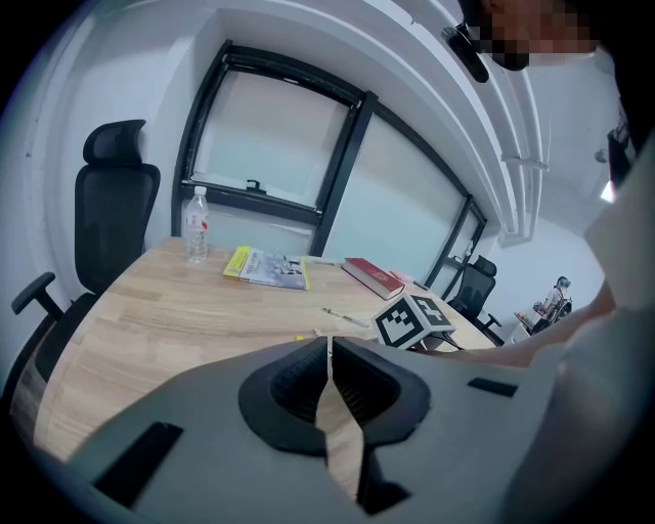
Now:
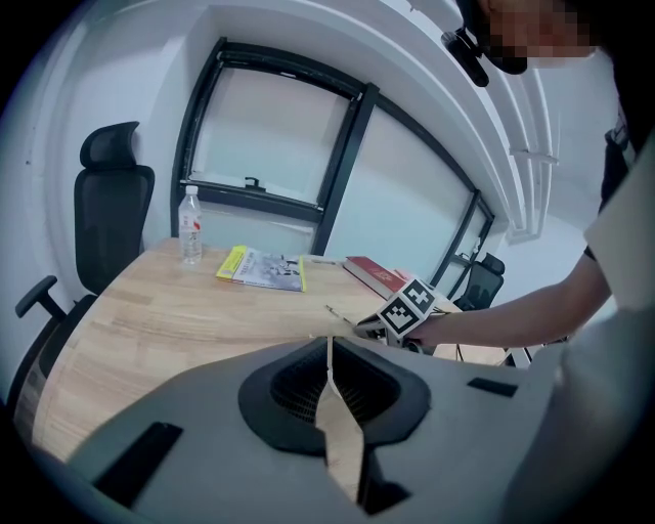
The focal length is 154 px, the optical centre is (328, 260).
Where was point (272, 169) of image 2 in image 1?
[273, 171]
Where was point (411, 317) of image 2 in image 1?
moved
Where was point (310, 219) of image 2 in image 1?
[309, 222]
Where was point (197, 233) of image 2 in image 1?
[204, 233]
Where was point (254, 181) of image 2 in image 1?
[255, 184]
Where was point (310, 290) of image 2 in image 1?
[313, 288]
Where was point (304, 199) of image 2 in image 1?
[303, 202]
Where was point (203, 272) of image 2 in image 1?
[209, 271]
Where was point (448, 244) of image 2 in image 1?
[442, 247]
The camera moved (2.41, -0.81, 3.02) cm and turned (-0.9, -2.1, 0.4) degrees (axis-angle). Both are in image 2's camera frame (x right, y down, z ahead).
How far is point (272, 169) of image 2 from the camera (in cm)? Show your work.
In image 1: (273, 171)
Lens distortion: too large to triangulate
Depth ≈ 80.2 cm
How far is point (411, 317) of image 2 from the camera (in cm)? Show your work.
In image 1: it moved, so can't triangulate
Depth ≈ 22.8 cm
